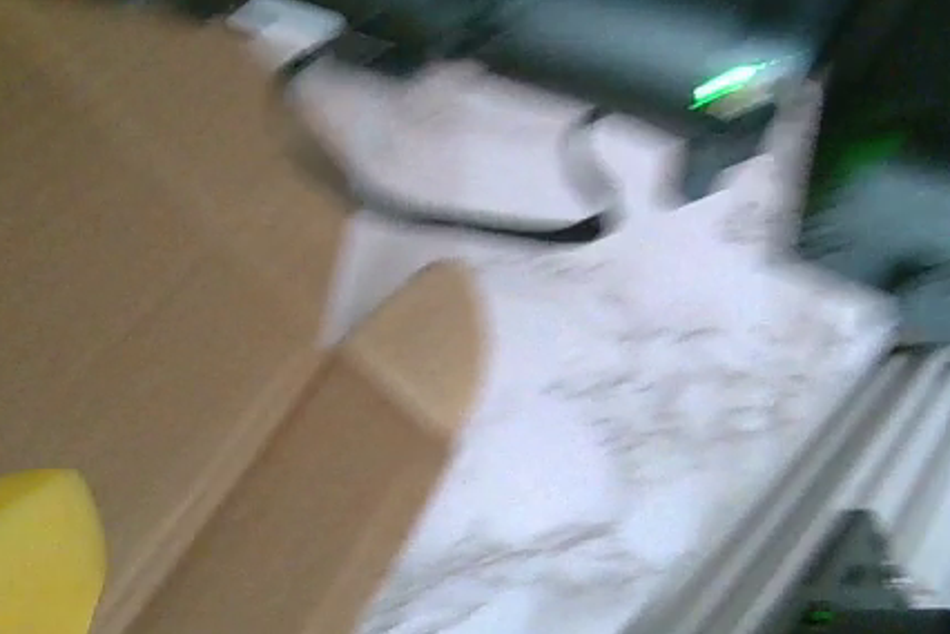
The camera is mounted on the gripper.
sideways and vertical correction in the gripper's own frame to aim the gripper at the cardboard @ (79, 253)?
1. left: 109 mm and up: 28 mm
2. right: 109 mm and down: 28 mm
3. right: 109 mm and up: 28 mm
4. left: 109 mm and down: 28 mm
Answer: 4.
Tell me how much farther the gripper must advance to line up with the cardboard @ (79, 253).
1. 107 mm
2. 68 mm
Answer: 1.
